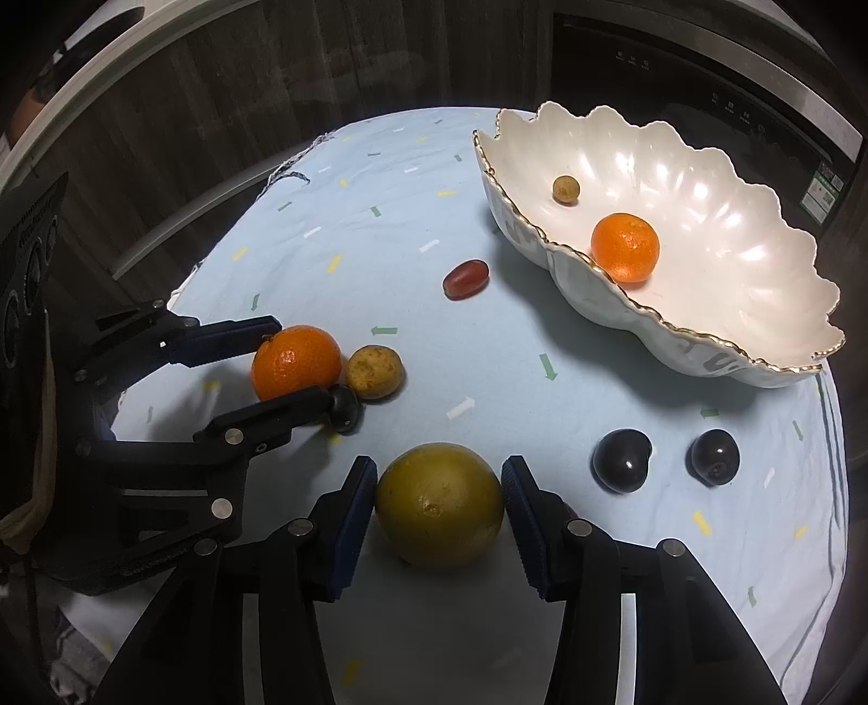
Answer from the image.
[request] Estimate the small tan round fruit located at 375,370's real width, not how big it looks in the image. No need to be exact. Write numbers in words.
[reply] One inch.
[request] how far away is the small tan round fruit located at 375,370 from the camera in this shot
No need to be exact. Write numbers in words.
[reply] Six inches.
